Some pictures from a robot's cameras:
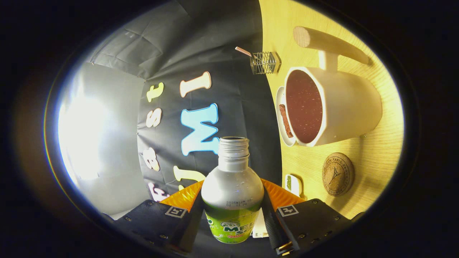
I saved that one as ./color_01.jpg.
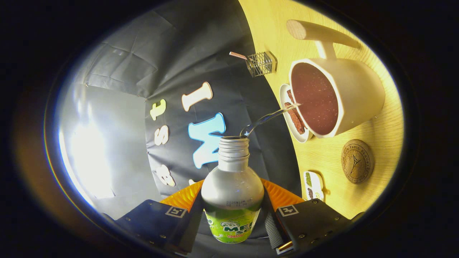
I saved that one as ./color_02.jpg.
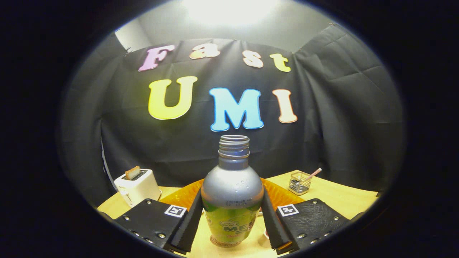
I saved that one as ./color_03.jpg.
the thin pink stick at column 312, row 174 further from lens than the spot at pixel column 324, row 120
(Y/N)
N

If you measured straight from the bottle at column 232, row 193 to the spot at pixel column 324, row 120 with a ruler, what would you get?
about 99.0 cm

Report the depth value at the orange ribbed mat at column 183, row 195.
about 9.4 cm

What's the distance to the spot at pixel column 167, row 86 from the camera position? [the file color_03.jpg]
about 60.4 cm

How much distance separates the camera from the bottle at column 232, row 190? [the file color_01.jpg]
about 8.9 cm

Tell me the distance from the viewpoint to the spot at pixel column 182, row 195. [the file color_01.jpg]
about 9.4 cm

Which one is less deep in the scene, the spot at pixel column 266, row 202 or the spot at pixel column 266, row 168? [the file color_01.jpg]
the spot at pixel column 266, row 202

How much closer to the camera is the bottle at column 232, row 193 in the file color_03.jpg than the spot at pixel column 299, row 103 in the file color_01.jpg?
2.5 cm

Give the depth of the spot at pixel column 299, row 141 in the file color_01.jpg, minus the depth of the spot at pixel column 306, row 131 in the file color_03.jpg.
-75.2 cm

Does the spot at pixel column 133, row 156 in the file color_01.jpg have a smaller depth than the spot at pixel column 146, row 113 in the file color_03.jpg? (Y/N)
N

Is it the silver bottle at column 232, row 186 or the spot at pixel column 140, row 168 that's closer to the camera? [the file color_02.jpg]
the silver bottle at column 232, row 186

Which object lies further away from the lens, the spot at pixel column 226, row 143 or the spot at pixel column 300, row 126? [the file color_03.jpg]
the spot at pixel column 300, row 126

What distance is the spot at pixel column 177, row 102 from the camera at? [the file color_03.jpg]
about 61.5 cm

